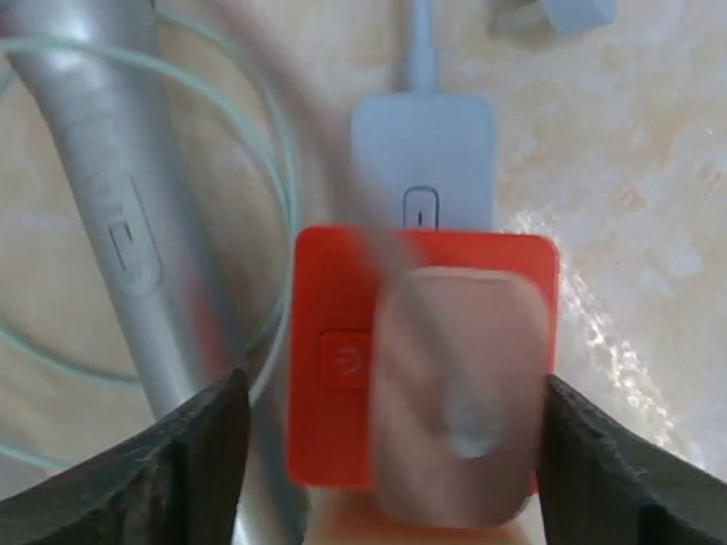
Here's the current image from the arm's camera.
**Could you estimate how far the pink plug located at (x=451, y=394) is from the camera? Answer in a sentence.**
Along the camera's viewing axis, the pink plug located at (x=451, y=394) is 5.0 in out.

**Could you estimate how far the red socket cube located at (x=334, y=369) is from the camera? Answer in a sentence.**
Along the camera's viewing axis, the red socket cube located at (x=334, y=369) is 6.1 in out.

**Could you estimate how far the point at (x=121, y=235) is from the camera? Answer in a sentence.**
Along the camera's viewing axis, the point at (x=121, y=235) is 8.4 in out.

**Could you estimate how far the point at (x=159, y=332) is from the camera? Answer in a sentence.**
Along the camera's viewing axis, the point at (x=159, y=332) is 8.4 in out.

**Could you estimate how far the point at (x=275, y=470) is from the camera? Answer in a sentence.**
Along the camera's viewing axis, the point at (x=275, y=470) is 8.9 in out.

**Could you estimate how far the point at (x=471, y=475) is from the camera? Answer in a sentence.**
Along the camera's viewing axis, the point at (x=471, y=475) is 5.0 in out.

